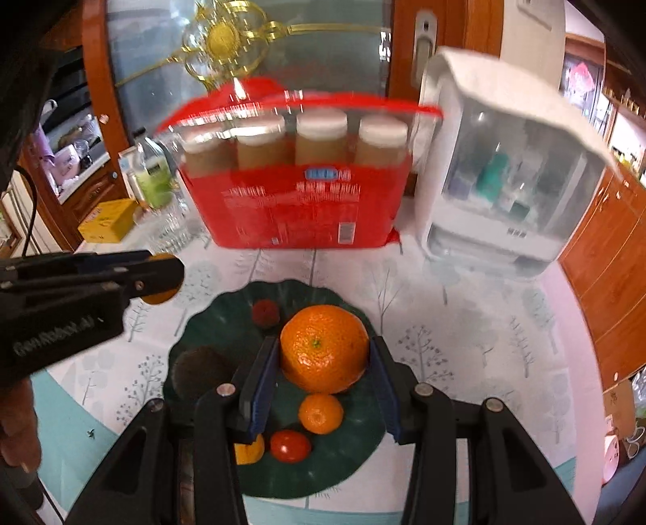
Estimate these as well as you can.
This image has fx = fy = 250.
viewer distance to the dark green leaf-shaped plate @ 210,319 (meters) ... 0.27
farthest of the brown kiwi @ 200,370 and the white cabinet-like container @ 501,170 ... white cabinet-like container
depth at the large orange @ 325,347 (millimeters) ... 107
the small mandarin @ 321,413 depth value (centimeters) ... 19
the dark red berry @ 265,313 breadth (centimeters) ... 3
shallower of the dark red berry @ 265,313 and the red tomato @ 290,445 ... red tomato
